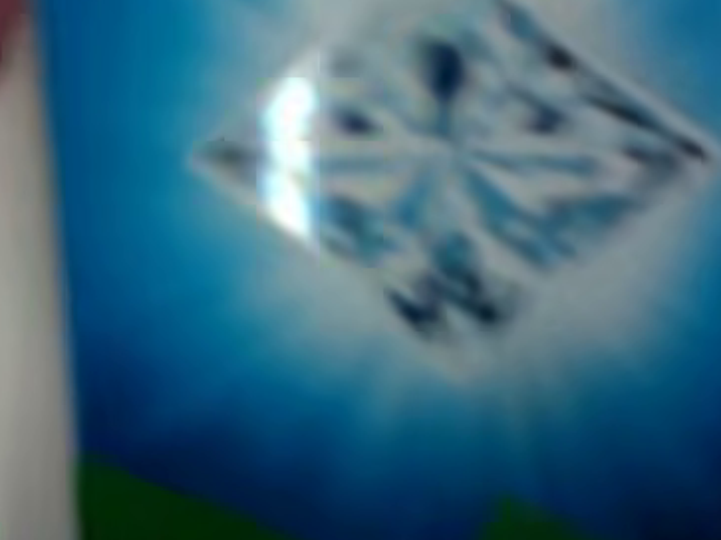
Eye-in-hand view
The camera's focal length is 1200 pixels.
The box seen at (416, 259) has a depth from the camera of 81 millimeters.
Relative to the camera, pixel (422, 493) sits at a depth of 85 millimeters.
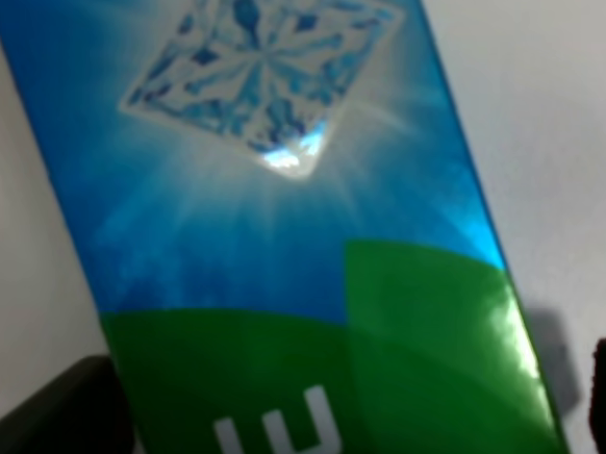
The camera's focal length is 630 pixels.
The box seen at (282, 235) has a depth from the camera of 84 millimeters.
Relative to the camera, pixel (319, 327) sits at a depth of 84 millimeters.
